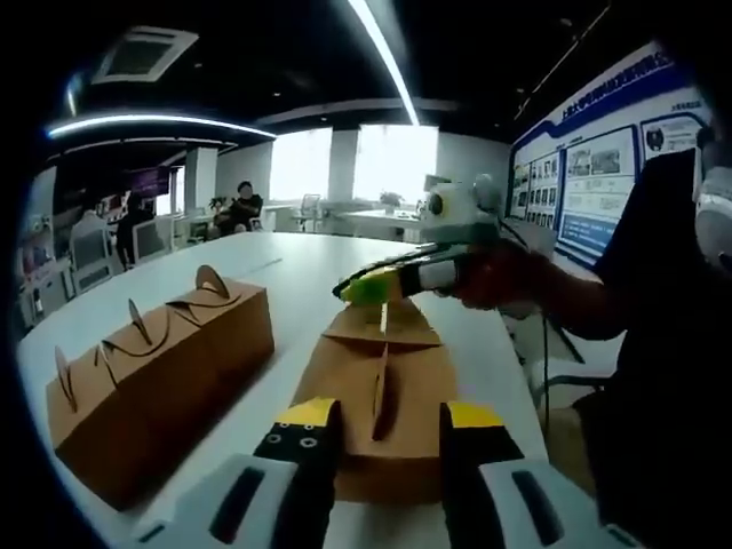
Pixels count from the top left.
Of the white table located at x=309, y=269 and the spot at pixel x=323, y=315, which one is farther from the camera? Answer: The white table located at x=309, y=269
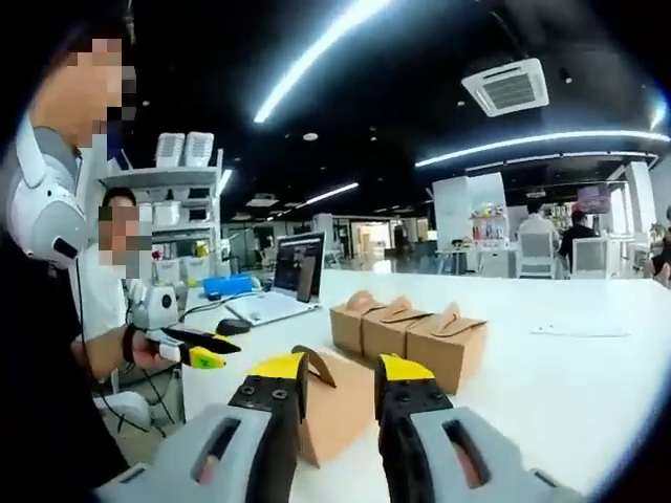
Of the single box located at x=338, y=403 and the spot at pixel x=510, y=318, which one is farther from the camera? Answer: The spot at pixel x=510, y=318
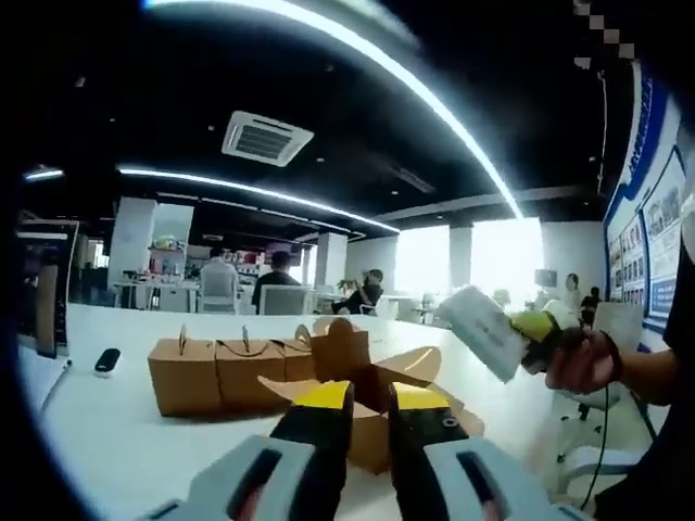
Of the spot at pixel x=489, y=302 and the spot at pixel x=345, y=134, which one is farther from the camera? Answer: The spot at pixel x=345, y=134
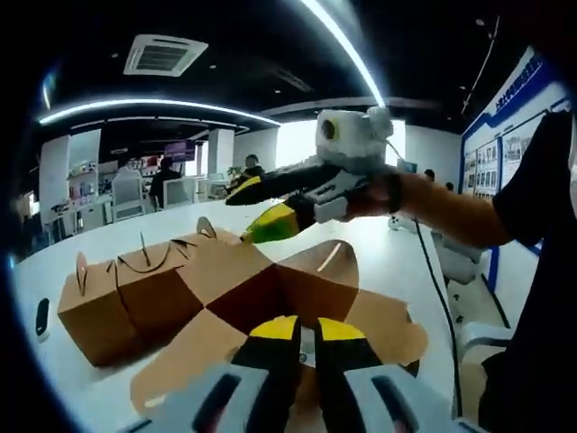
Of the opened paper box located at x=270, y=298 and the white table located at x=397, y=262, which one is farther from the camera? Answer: The white table
